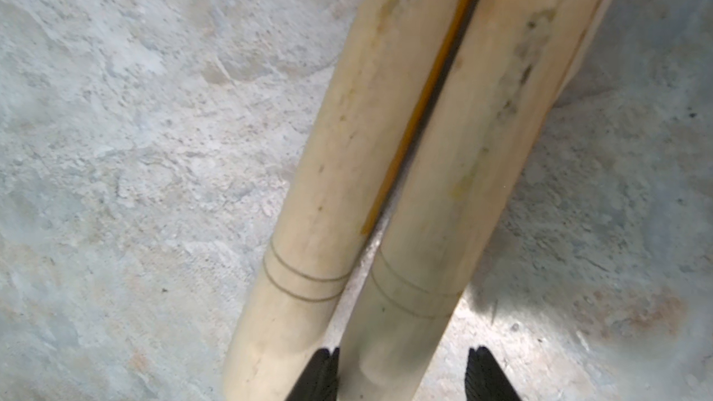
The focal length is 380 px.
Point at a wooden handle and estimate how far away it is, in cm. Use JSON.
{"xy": [536, 10], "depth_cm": 7.0}
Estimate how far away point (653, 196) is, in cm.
9.1
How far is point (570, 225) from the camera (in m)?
0.097
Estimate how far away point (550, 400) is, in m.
0.110
